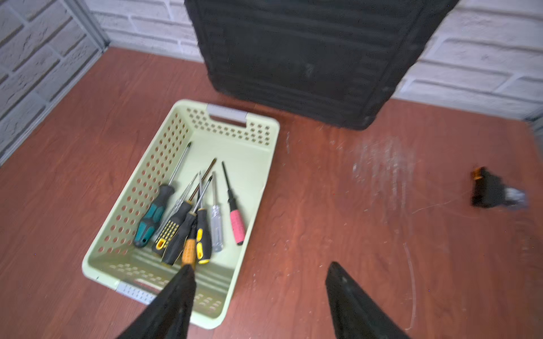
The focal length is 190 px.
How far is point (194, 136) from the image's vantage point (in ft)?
1.425

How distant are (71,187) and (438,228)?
72.8 cm

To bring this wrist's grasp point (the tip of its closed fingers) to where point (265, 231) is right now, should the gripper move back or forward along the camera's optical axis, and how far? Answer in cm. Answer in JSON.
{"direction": "forward", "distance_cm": 25.0}

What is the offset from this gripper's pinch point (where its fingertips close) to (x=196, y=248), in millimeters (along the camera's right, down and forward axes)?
(-118, 79, 231)

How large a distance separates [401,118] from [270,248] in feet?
1.321

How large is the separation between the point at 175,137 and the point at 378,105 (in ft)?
1.284

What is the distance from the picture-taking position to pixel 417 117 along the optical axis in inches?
17.35

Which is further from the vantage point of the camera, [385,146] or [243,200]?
[385,146]

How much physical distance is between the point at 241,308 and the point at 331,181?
0.857 ft

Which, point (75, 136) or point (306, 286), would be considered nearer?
point (306, 286)

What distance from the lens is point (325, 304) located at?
0.977ft

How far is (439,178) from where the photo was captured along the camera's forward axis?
37.5 cm

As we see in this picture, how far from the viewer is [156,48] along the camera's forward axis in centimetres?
58.3

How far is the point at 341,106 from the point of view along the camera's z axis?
369mm

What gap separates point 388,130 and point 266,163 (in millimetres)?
284

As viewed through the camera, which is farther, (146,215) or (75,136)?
(75,136)

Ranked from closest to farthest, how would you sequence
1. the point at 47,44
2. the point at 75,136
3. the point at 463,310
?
the point at 463,310, the point at 75,136, the point at 47,44

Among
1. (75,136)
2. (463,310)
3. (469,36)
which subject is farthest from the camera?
(75,136)

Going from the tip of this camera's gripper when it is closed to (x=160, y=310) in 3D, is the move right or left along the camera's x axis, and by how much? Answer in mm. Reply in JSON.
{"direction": "left", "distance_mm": 37}

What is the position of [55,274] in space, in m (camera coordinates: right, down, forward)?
(-0.370, 0.177, 0.335)

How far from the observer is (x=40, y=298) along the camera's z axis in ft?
1.053

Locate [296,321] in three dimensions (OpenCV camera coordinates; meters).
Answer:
(0.049, 0.219, 0.290)

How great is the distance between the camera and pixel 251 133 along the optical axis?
385 mm

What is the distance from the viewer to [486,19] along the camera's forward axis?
325mm

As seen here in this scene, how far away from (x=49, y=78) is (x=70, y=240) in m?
0.499

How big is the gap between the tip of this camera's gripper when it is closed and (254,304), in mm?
256

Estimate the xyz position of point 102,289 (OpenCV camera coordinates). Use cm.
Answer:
(-27.4, 19.3, 32.2)
